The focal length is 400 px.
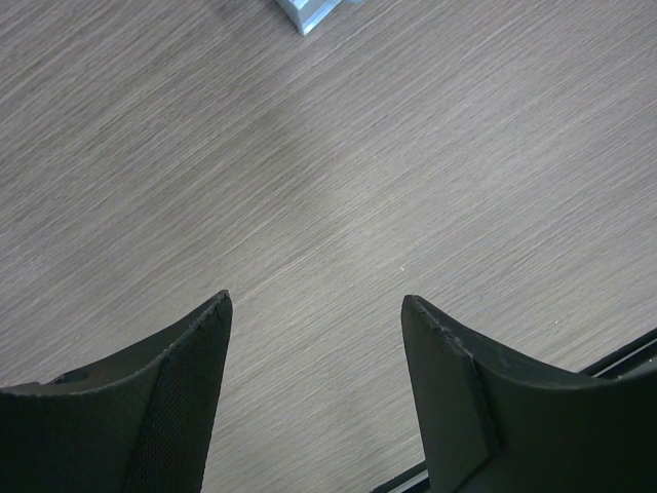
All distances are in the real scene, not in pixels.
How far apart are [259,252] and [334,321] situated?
0.081 m

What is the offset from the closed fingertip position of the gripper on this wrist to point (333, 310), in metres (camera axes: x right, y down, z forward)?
(0.006, 0.030, 0.166)

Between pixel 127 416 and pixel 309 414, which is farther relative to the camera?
pixel 309 414

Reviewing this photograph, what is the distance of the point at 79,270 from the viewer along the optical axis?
0.952 feet

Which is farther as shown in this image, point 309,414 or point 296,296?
point 309,414

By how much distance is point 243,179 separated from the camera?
281 millimetres

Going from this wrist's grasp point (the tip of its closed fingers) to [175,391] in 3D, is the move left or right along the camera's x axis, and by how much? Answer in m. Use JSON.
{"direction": "left", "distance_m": 0.031}

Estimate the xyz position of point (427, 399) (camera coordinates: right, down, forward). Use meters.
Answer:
(0.028, 0.043, 0.115)

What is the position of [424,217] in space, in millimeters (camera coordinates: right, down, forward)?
(70, -23, 299)

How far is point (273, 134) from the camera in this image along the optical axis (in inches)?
10.77

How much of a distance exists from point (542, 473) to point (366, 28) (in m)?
0.265

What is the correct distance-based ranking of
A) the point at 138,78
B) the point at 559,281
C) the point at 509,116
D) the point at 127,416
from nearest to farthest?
the point at 127,416 → the point at 138,78 → the point at 509,116 → the point at 559,281

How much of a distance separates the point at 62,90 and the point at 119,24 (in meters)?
0.057

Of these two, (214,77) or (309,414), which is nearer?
(214,77)

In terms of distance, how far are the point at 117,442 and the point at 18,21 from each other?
0.291 m

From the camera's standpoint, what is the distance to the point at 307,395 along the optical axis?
336 mm

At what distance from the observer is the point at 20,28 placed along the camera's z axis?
0.800 ft

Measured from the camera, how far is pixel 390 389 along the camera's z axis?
341mm

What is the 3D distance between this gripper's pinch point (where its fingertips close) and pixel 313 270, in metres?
0.155

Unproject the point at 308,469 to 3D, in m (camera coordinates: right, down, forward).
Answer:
(-0.019, 0.198, 0.359)

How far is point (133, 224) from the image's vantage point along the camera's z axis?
0.284m

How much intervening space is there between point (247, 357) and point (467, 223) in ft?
0.658

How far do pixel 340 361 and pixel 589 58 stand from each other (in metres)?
0.286

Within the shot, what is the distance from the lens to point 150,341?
0.096 meters

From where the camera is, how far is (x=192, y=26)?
251 mm

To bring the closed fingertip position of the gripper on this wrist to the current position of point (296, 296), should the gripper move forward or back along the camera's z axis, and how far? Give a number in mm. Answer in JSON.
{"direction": "forward", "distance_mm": 160}

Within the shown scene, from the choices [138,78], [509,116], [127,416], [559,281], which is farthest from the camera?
[559,281]
